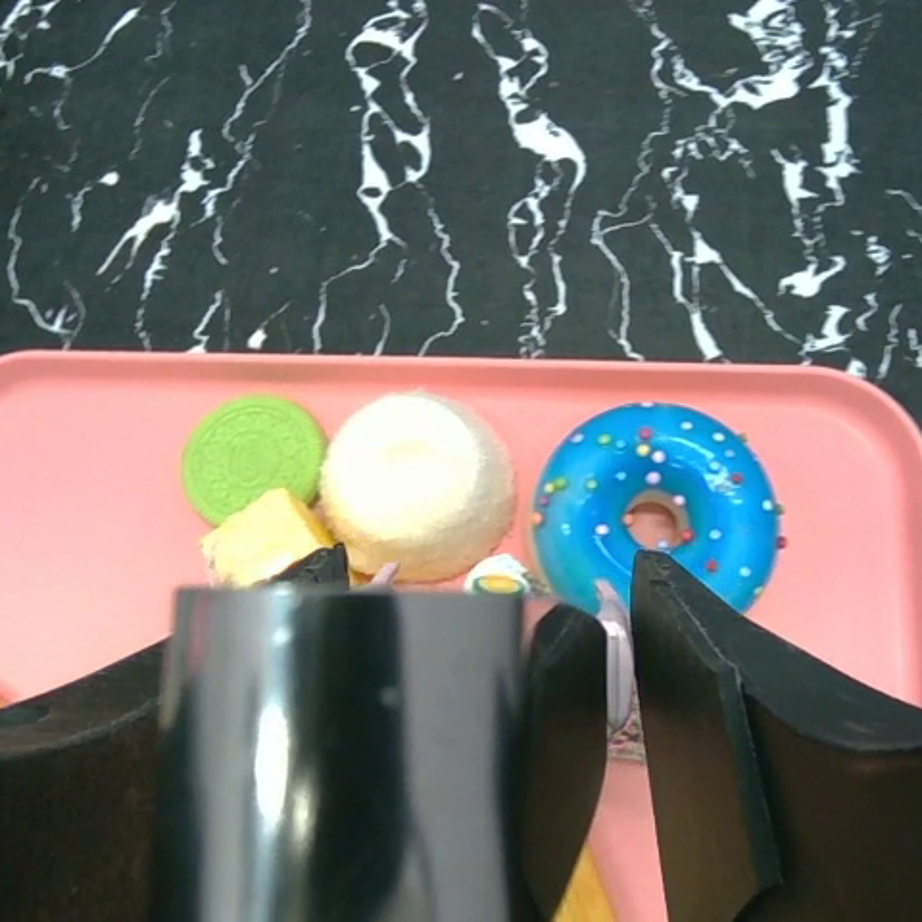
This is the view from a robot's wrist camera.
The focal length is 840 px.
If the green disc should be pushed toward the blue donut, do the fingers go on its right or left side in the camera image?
Left
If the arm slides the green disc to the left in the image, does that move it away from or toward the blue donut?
Away from
